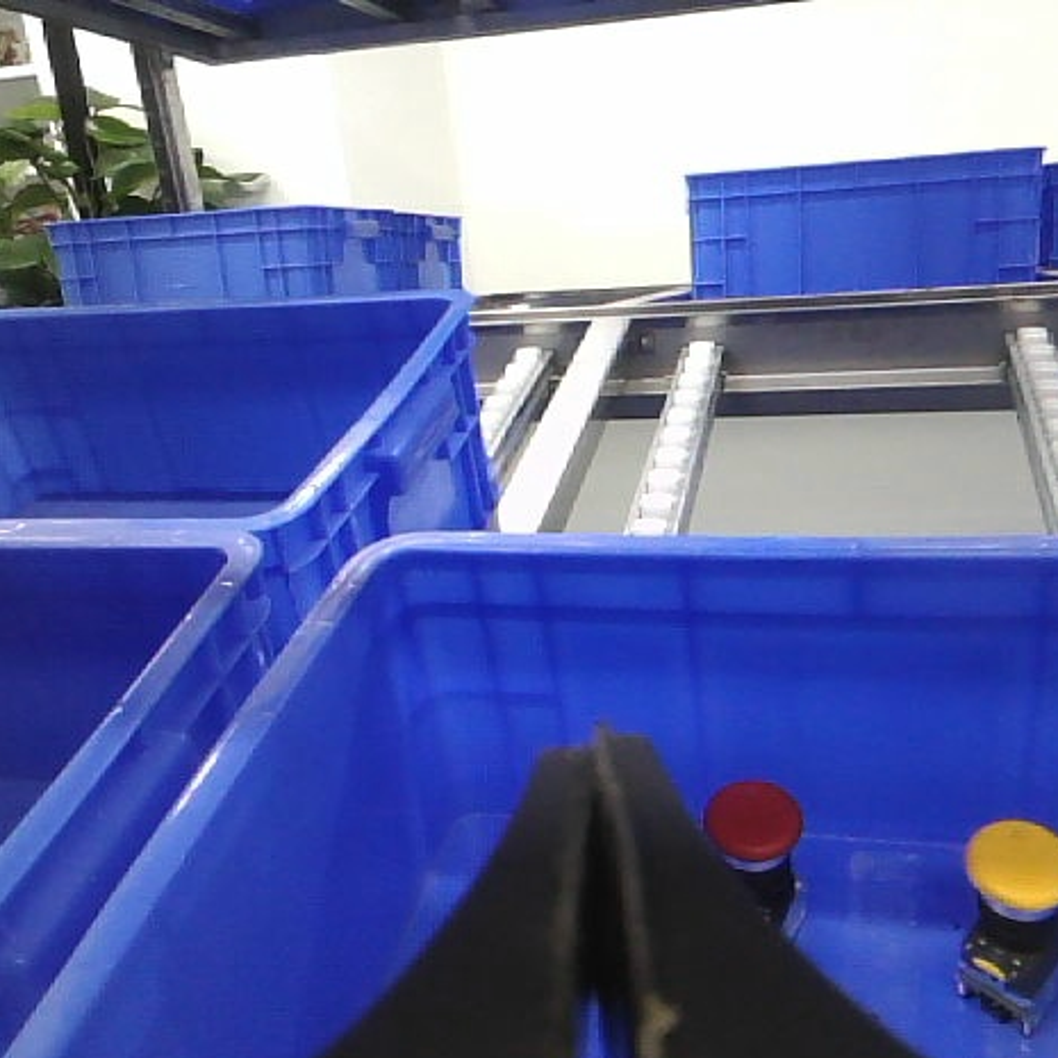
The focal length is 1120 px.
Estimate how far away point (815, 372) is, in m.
1.123
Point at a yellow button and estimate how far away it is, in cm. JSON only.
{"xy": [1022, 865], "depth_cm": 41.0}
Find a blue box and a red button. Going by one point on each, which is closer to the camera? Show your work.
Blue box: pixel (927, 221), depth ~ 141.7 cm
Red button: pixel (754, 817), depth ~ 44.5 cm
Depths: 44.5 < 141.7
Closer: red button
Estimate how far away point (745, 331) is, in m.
1.121
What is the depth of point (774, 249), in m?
1.469
